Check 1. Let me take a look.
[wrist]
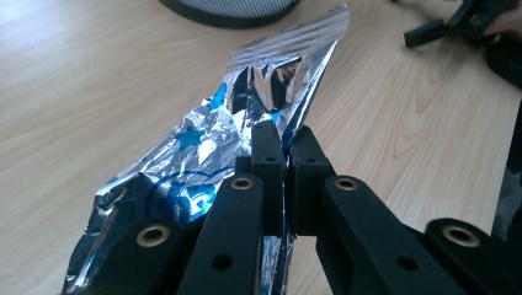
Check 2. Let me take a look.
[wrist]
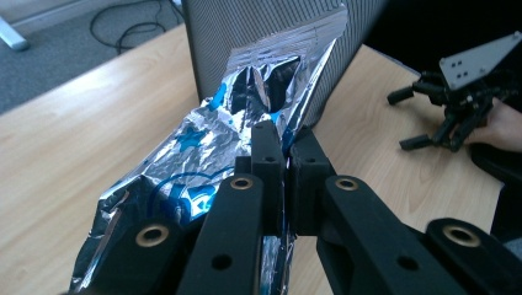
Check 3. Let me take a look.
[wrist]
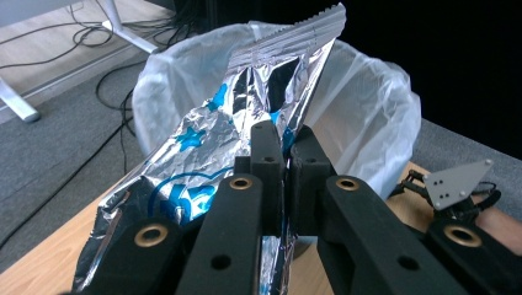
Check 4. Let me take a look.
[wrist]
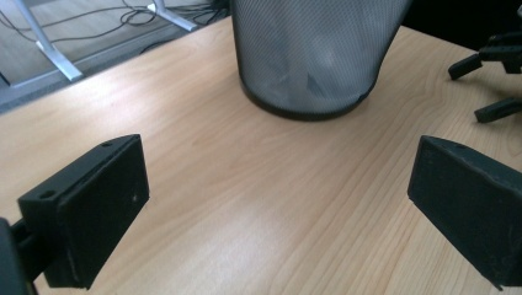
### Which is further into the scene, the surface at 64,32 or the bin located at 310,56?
surface at 64,32

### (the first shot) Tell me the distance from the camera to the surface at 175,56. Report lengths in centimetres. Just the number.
24.9

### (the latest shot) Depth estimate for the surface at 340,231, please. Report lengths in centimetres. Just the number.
24.8

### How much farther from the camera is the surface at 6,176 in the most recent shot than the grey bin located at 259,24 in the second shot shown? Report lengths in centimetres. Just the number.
6.0

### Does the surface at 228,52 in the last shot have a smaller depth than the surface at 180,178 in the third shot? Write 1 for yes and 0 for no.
0

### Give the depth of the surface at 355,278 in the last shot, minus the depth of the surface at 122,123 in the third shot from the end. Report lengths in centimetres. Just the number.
-15.3

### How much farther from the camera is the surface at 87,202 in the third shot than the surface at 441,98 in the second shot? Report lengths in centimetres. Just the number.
67.3

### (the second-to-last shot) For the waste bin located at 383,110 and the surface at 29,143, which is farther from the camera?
surface at 29,143

